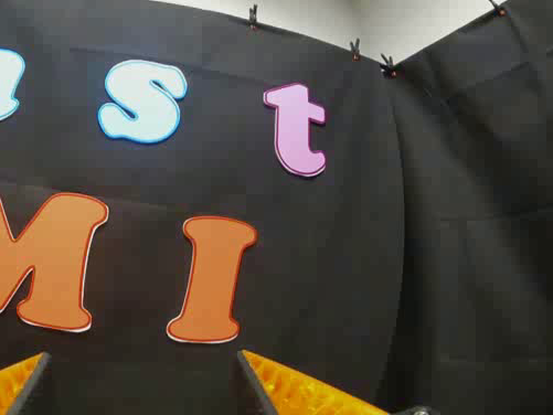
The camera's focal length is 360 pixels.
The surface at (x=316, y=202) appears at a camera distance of 88.0 centimetres.
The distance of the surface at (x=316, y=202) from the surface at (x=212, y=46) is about 53.5 centimetres.
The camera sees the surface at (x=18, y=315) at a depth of 51.6 centimetres.
